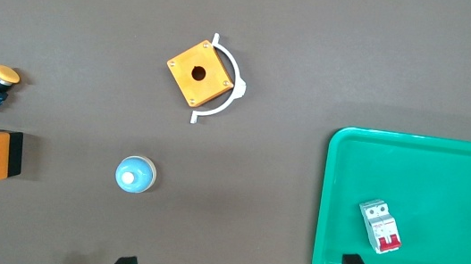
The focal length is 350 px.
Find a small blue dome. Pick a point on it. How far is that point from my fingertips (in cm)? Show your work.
Where the fingertips would meet: pixel (240, 261), depth ≈ 16.4 cm
Small blue dome: pixel (137, 169), depth ≈ 55.8 cm
Forward = object depth - fingertip depth = 55.8 - 16.4 = 39.4 cm
Right of the fingertips ≈ -19.3 cm
Down from the fingertips ≈ -0.5 cm
Straight-line distance = sqrt(forward^2 + right^2 + down^2) = sqrt(39.4^2 + (-19.3)^2 + (-0.5)^2) = 43.9 cm
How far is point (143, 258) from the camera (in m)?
0.608
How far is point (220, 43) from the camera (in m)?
0.573
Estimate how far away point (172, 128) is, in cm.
58.9
